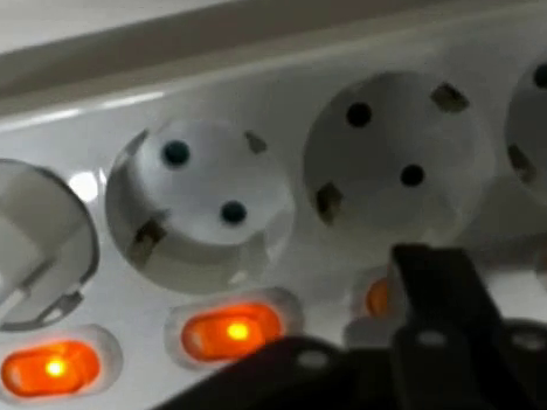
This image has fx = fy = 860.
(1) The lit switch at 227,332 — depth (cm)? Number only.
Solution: 19.0
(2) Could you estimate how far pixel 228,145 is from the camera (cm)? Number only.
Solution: 18.9
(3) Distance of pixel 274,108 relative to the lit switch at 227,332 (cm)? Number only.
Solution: 5.2
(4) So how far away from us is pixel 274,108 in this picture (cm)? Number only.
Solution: 17.3
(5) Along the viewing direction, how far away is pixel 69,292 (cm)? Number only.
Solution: 18.8
